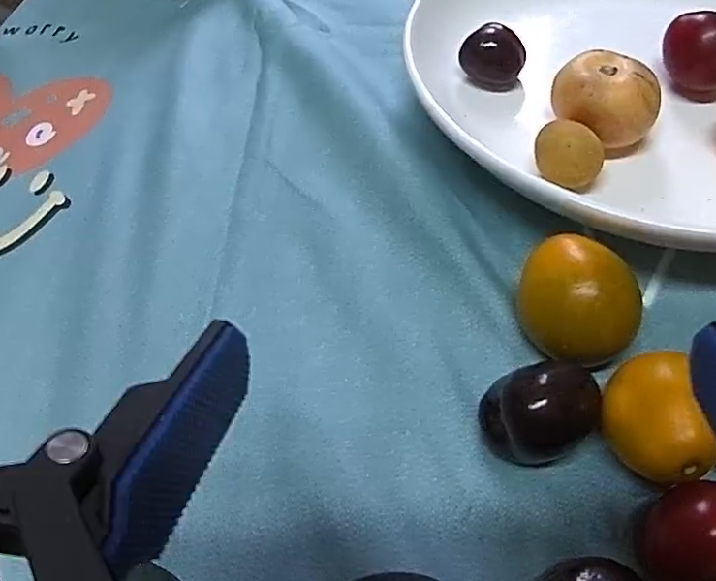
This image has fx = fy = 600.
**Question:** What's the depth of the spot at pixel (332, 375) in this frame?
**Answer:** 192 mm

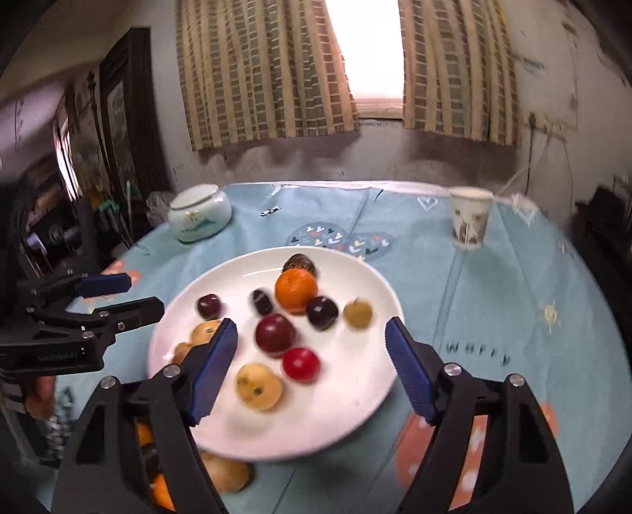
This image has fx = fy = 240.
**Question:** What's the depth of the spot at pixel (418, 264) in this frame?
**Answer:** 303 mm

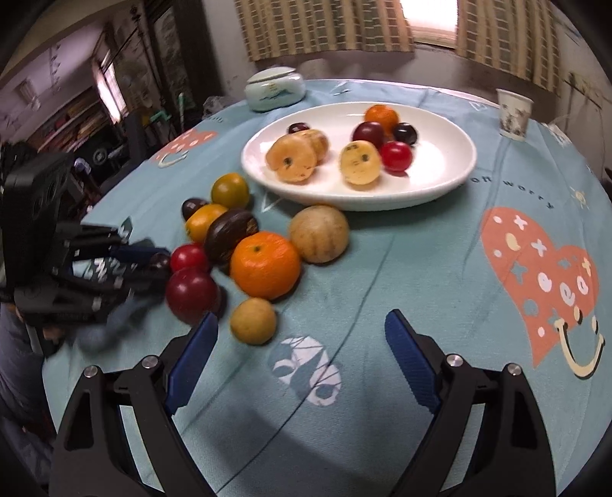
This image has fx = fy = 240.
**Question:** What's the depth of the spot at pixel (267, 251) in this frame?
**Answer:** 139 mm

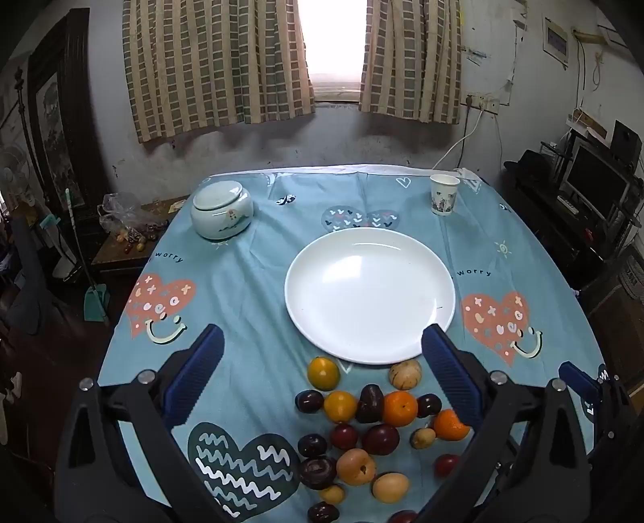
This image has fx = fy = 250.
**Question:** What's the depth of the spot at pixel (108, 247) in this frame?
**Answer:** 905 mm

